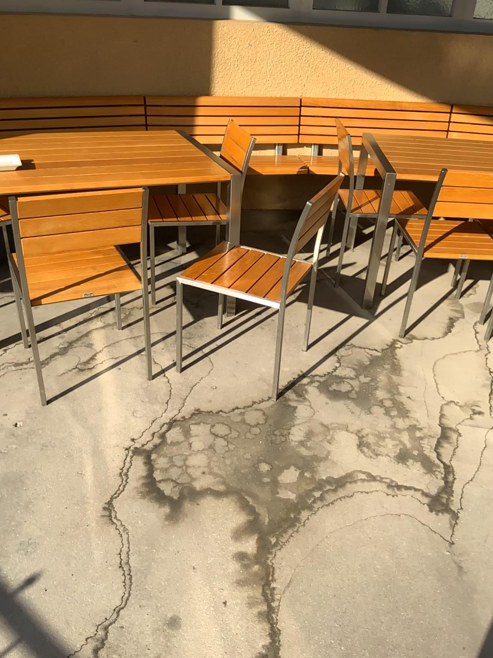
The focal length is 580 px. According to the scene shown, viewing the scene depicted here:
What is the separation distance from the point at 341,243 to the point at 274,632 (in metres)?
2.72

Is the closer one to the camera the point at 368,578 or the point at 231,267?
the point at 368,578

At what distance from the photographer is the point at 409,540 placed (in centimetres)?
182

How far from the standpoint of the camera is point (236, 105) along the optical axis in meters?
4.01

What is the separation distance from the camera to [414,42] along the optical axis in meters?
3.98

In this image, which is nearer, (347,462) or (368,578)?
(368,578)

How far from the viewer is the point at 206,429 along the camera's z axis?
2233 millimetres

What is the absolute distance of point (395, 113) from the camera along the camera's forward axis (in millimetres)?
4122

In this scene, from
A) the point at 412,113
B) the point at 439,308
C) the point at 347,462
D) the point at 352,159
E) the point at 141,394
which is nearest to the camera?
the point at 347,462

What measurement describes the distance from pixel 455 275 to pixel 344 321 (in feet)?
3.14

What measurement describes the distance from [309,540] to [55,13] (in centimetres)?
335

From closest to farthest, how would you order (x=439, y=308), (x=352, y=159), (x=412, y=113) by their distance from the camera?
(x=439, y=308) < (x=352, y=159) < (x=412, y=113)

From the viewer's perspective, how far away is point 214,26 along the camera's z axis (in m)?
3.80

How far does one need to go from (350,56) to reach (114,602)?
12.2ft

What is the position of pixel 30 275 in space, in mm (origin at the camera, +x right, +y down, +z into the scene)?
(-803, -199, 2163)

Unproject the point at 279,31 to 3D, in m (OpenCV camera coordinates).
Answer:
(0.22, -2.00, 3.88)

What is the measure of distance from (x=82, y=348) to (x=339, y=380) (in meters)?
1.17

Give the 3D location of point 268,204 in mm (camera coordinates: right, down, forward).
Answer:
(166, -918, 4285)

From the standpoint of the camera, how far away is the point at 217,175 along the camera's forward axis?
259cm

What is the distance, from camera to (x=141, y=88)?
151 inches

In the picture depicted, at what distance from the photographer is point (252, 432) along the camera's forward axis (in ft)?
7.34

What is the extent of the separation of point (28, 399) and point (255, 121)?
2.63m

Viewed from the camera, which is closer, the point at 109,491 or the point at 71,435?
the point at 109,491
